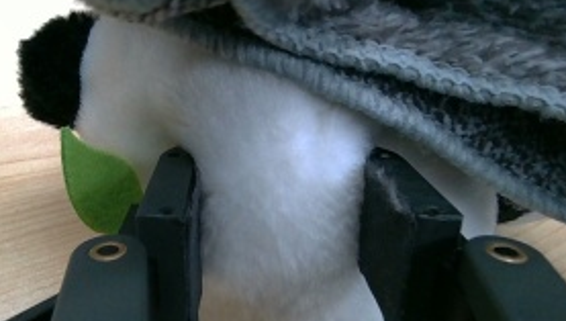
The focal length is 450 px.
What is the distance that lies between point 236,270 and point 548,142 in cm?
7.4

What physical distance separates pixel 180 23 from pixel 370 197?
54 mm

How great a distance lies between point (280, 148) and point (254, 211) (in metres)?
0.02

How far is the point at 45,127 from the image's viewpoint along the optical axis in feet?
0.58

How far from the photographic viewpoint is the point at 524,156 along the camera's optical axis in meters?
0.10

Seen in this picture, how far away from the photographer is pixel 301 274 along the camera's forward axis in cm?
9.8

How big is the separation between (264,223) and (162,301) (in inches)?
1.34

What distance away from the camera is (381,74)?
0.325 ft

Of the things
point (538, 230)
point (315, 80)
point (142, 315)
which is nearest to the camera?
point (142, 315)

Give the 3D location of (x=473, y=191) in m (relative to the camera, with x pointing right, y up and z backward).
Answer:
(0.044, -0.007, -0.109)

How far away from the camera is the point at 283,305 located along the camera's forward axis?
0.11 meters

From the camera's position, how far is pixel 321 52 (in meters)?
0.09

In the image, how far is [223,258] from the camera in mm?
99

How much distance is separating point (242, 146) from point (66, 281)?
5.0cm

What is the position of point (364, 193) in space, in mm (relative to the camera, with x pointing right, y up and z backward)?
(16, -7, -91)

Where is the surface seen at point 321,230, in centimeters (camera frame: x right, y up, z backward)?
(0.7, -1.4, -9.0)

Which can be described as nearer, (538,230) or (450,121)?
(450,121)

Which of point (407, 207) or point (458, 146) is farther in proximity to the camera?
point (458, 146)

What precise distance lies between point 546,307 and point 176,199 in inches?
2.15

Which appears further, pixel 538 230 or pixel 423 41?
pixel 538 230

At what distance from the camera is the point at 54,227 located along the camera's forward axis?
152mm

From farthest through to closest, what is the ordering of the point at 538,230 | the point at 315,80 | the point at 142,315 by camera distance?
the point at 538,230
the point at 315,80
the point at 142,315

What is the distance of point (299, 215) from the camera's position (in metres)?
0.10
